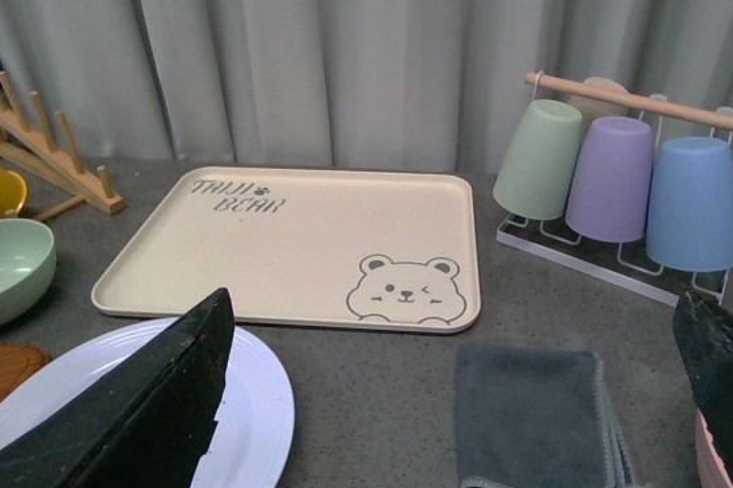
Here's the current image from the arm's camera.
which way from the plate near (243, 464) are the jaws in the image, right or left?
right
The grey cloth near (538, 427) is the target. Which way does the plate near (243, 464) have to move in the image to reach it, right or left?
right
